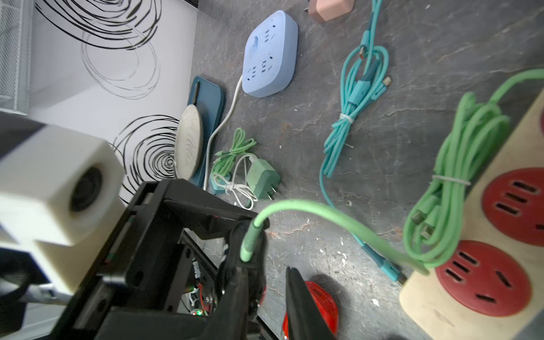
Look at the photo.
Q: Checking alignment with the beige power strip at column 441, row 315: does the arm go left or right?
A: right
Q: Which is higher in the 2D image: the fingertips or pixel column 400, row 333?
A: the fingertips
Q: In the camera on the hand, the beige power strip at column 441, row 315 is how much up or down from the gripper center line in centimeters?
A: 4.3 cm down
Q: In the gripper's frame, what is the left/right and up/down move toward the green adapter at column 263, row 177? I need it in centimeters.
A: 0.6 cm left; 4.2 cm down
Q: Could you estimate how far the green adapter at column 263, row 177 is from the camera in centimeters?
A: roughly 26.8 cm
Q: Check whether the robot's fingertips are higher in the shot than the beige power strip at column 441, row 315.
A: yes
